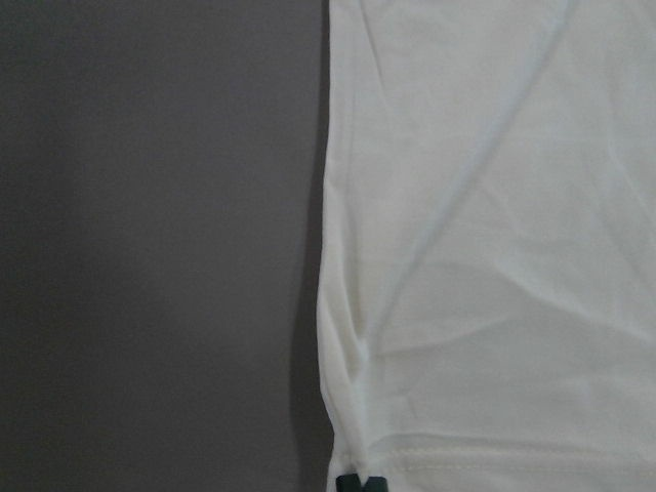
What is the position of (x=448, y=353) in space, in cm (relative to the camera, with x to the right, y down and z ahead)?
(4.4, 3.8, 17.5)

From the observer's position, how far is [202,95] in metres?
0.17

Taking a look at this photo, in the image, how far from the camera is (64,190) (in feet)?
0.54

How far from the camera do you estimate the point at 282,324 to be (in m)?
0.17

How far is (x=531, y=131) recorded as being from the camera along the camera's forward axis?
0.18m

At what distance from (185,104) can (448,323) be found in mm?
124

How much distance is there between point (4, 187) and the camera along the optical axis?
163 mm

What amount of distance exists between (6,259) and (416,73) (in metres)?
0.16

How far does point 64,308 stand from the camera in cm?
16.3

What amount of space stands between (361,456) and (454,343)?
5.2 cm

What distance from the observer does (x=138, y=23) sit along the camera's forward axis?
168 mm

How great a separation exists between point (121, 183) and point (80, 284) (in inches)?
1.47

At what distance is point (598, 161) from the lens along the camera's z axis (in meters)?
0.18

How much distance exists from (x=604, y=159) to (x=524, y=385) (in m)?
0.09

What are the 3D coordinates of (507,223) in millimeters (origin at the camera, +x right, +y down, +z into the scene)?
(67, -9, 179)

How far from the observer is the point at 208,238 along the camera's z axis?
0.17 metres

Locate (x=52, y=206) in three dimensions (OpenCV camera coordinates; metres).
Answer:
(-0.095, -0.015, 0.164)

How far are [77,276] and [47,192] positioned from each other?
31 mm
